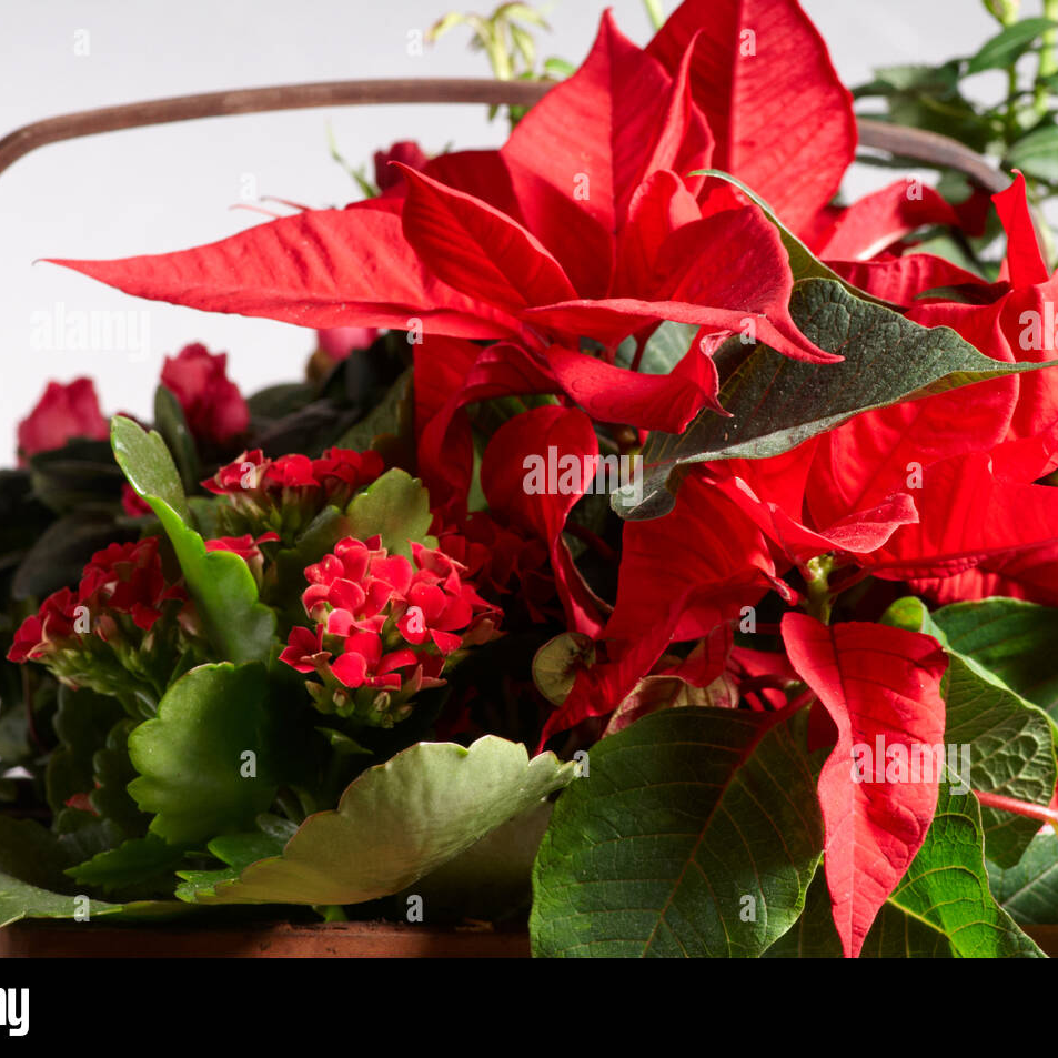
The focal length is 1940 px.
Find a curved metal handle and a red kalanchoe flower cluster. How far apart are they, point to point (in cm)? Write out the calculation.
Curved metal handle: pixel (182, 113), depth ≈ 58.0 cm
Red kalanchoe flower cluster: pixel (382, 626), depth ≈ 45.2 cm
Difference in the image plane ≈ 16.4 cm
Depth difference = 58.0 − 45.2 = 12.8 cm
Distance = √(difference in the image plane² + depth difference²) = √(16.4² + 12.8²) = 20.8 cm
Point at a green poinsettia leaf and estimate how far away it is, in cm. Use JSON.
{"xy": [808, 388], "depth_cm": 42.0}
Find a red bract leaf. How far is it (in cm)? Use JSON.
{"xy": [308, 274], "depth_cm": 47.6}
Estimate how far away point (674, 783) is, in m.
0.459
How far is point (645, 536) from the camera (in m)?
0.462
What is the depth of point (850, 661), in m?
0.453
